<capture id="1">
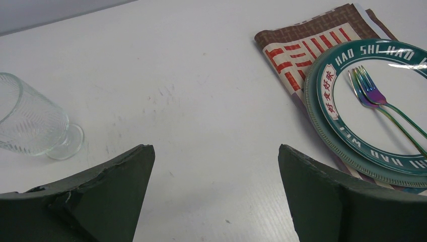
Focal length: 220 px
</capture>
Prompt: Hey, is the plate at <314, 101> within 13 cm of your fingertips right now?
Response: no

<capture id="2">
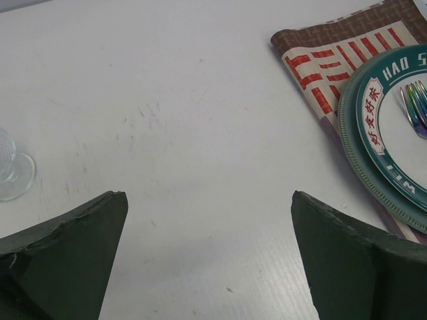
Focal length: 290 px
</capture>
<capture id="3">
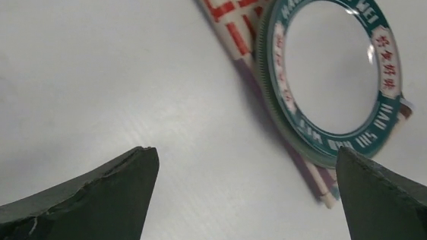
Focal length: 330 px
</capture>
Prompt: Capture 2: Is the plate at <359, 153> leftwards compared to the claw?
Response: no

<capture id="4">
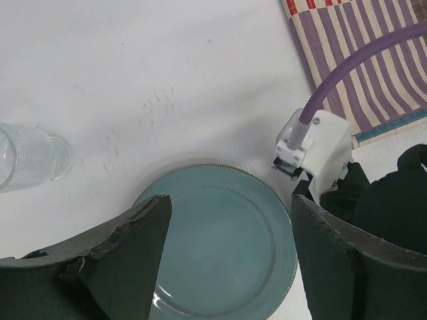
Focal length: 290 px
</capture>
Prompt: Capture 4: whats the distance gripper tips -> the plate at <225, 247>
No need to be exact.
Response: 25 cm

